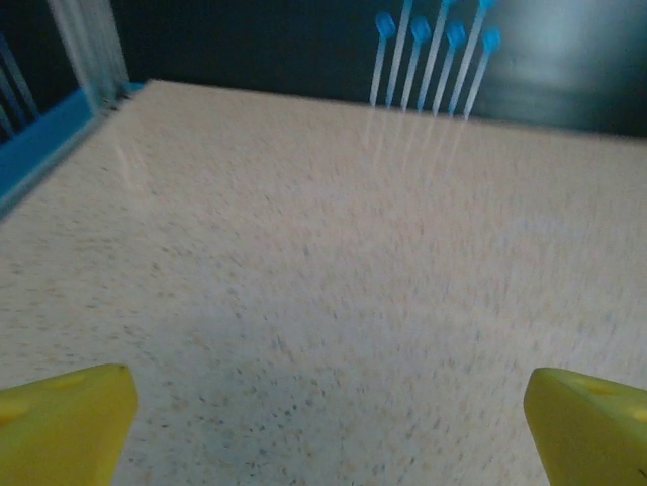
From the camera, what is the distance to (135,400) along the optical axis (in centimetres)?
9.5

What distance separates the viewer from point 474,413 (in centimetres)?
20.9

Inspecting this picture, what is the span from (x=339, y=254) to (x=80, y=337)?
0.552 feet

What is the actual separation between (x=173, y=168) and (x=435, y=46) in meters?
0.295

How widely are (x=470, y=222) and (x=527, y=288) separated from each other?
0.234 ft

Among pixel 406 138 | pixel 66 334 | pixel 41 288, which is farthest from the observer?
pixel 406 138

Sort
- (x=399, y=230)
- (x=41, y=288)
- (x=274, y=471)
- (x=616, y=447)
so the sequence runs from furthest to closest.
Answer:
(x=399, y=230) > (x=41, y=288) > (x=274, y=471) > (x=616, y=447)

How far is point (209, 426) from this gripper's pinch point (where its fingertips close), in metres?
0.129

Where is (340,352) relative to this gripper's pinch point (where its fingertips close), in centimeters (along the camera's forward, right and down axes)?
(13.5, 0.8, 3.0)

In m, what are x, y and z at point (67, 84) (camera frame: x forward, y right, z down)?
(0.430, -0.283, -0.174)

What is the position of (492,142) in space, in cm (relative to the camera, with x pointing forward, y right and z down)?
(42.1, 18.2, -10.8)

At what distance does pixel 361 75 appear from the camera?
1.446ft

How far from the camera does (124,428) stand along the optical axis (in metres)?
0.091

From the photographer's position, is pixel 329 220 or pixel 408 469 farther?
pixel 329 220

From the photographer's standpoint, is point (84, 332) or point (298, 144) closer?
point (84, 332)

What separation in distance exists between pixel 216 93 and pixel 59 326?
314 millimetres

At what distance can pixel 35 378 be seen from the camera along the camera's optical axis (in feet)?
0.666

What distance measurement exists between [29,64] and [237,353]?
14.55 inches

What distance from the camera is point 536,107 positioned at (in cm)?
44.1

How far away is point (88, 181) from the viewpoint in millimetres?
320

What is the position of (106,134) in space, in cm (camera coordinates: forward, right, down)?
(37.3, -20.7, -10.3)

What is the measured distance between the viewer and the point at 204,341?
0.742 feet

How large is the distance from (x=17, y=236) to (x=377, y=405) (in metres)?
0.267

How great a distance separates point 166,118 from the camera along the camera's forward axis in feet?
1.319

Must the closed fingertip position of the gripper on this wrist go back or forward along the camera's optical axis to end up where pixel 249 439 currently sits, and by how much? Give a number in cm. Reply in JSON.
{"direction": "forward", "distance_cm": 9.7}

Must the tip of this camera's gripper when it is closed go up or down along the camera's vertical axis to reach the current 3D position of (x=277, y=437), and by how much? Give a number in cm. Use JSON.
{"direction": "down", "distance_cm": 6.2}

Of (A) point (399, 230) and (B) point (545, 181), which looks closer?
(A) point (399, 230)
